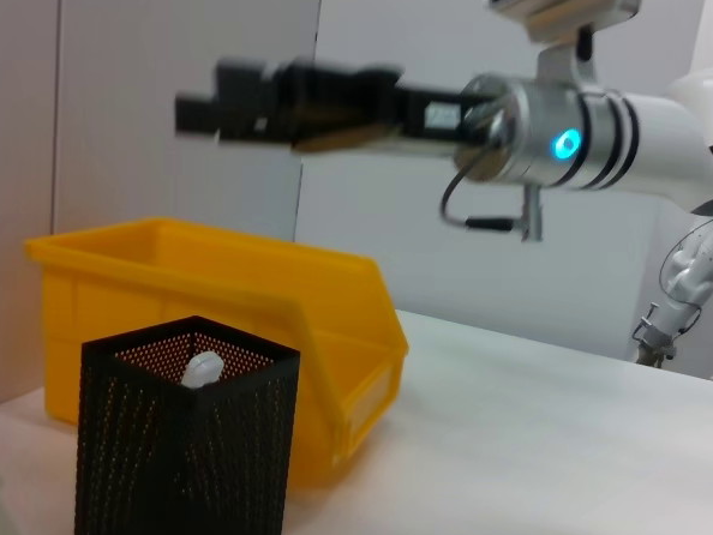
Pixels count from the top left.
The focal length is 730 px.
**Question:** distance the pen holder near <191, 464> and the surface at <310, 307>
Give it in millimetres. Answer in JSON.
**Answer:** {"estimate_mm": 242}

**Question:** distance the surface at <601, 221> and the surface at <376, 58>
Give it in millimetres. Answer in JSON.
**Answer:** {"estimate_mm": 306}

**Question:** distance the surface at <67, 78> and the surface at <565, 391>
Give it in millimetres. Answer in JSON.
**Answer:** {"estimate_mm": 477}

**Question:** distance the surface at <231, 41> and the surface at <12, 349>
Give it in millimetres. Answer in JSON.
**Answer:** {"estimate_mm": 338}

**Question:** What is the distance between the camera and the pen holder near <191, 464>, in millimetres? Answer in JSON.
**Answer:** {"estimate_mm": 299}

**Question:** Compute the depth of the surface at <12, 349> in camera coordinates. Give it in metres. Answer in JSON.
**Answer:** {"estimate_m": 0.496}

